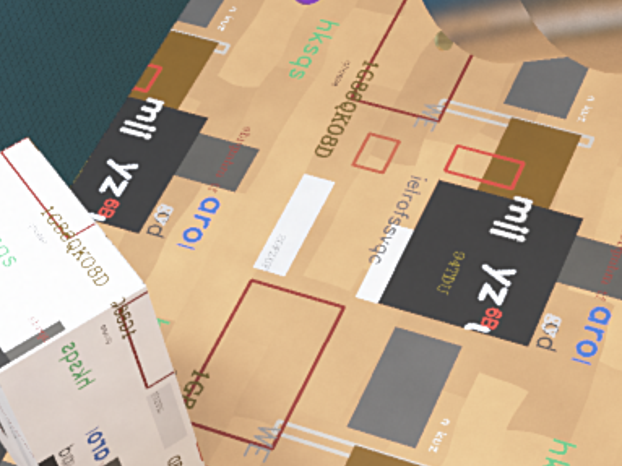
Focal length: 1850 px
| the box at (x=56, y=345) to pixel (x=116, y=382) dist (mm) | 46 |
| depth offset the box at (x=56, y=345) relative to pixel (x=515, y=26) (mm) | 289 |
| 3D dist pixel (x=354, y=301) to pixel (x=403, y=124) (mm) | 115 |
| pixel (x=515, y=26) ↔ pixel (x=99, y=450) distance (mm) | 402 |
| range to pixel (x=354, y=301) (mm) | 904 |
| depth reading for pixel (x=403, y=124) (mm) | 969 |
